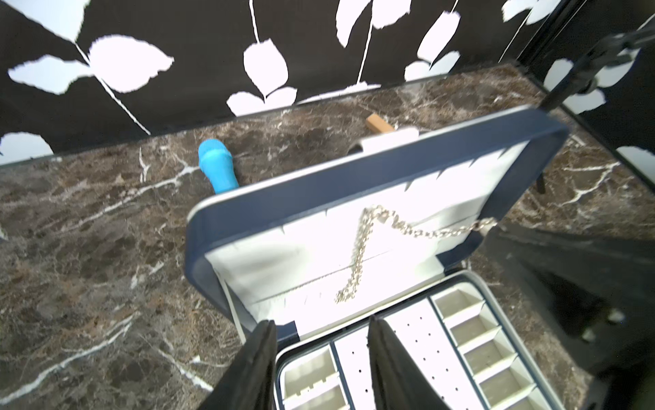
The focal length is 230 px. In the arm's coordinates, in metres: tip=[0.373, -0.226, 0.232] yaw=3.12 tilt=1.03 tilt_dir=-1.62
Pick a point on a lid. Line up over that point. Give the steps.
Lid: pixel (296, 257)
Spot straight below the gripper: (314, 342)
Error right in the picture ≈ -0.015 m
Error up in the picture ≈ 0.046 m
Picture right, in the arm's axes = (cos(yaw), sin(yaw)) = (cos(3.12), sin(3.12)) = (-1.000, 0.022)
Picture up, in the arm's axes = (-sin(yaw), cos(yaw)) = (-0.022, -1.000)
Move = error right · picture right + error up · picture up = -0.015 · (-1.000, 0.022) + 0.046 · (-0.022, -1.000) = (0.014, -0.046) m
New position = tip + move = (0.373, -0.226) + (0.014, -0.046) = (0.387, -0.272) m
Length of the move = √(0.014² + (-0.046)²) = 0.048 m
Lined up to begin with (within 0.02 m)? 0.048 ≥ 0.02, so no
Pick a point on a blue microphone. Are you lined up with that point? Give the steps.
Blue microphone: pixel (215, 157)
Spot straight below the gripper: (314, 342)
Error right in the picture ≈ -0.152 m
Error up in the picture ≈ 0.223 m
Picture right, in the arm's axes = (cos(yaw), sin(yaw)) = (cos(3.12), sin(3.12)) = (-1.000, 0.022)
Picture up, in the arm's axes = (-sin(yaw), cos(yaw)) = (-0.022, -1.000)
Move = error right · picture right + error up · picture up = -0.152 · (-1.000, 0.022) + 0.223 · (-0.022, -1.000) = (0.147, -0.226) m
New position = tip + move = (0.373, -0.226) + (0.147, -0.226) = (0.520, -0.452) m
Length of the move = √(0.147² + (-0.226)²) = 0.270 m
Lined up (within 0.02 m)? 0.270 ≥ 0.02, so no
